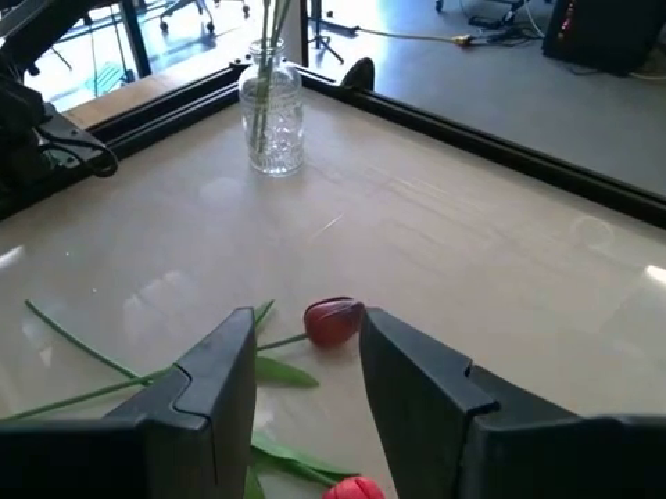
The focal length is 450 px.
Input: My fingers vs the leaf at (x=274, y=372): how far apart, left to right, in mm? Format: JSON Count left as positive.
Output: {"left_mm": 11}
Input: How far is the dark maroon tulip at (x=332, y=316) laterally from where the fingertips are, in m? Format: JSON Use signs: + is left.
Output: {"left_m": -0.029}
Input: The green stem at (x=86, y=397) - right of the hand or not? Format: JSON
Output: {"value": false}
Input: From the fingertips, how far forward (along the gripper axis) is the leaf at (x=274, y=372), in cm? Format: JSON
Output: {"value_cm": 16.7}
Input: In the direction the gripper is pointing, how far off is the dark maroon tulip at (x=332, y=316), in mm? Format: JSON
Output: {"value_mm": 180}
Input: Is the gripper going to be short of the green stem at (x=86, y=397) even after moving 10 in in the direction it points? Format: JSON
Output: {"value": false}
